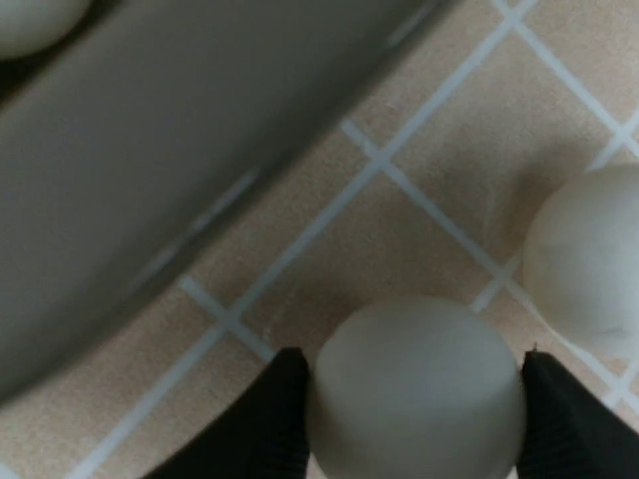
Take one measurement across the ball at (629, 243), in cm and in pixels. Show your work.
Real span ≈ 3.8 cm
Endpoints: (626, 358), (632, 165)
Span in pixels = √((632 - 626)² + (358 - 165)²) = 193 px
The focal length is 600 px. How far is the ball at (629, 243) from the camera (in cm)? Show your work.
Depth = focal length × real span / span in pixels = 600 × 3.8 / 193 = 11.8 cm
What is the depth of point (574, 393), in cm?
9.8
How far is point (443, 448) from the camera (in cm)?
9.4
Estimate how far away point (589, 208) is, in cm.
11.5
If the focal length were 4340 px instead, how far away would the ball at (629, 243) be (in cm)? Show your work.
Depth = focal length × real span / span in pixels = 4340 × 3.8 / 193 = 85.5 cm
